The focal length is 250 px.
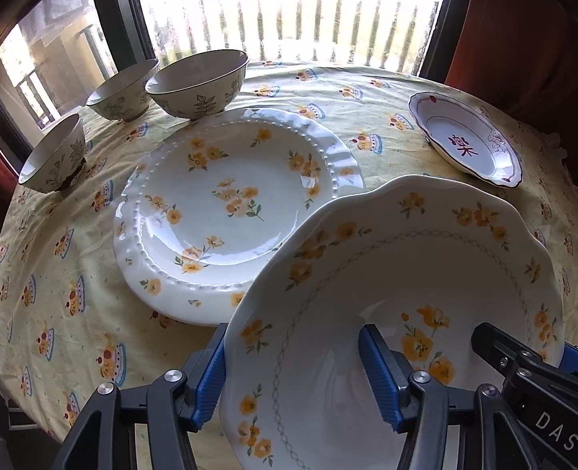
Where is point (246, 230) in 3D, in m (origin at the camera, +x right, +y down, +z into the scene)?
(-0.033, -0.003, 0.192)

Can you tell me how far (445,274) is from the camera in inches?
4.64

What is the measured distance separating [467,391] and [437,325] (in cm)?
6.1

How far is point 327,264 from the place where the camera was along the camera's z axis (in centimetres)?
11.5

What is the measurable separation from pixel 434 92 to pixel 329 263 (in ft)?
1.43

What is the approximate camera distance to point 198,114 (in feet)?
0.80

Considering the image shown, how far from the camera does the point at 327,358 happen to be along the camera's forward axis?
112mm

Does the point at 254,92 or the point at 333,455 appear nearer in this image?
the point at 333,455

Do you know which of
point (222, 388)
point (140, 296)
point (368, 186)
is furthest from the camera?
point (368, 186)

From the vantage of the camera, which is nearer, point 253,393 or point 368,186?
point 253,393

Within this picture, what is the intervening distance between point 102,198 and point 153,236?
4.79 inches

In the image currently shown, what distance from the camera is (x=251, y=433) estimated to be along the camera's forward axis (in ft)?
0.28

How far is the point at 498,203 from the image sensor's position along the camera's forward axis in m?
0.10

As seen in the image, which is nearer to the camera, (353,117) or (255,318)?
(255,318)

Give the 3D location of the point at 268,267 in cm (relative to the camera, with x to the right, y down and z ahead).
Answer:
(-0.9, 1.4, 10.6)

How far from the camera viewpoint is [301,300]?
0.11 metres

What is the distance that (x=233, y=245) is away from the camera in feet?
0.61

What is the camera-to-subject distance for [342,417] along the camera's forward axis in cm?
10.1

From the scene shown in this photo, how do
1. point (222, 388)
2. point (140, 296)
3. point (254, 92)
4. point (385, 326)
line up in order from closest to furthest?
point (222, 388)
point (385, 326)
point (140, 296)
point (254, 92)

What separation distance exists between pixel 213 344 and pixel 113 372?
0.461 ft

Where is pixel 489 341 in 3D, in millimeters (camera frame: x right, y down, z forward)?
(111, 55, 93)

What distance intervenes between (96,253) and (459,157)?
422 millimetres

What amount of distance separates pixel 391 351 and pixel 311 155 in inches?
6.56
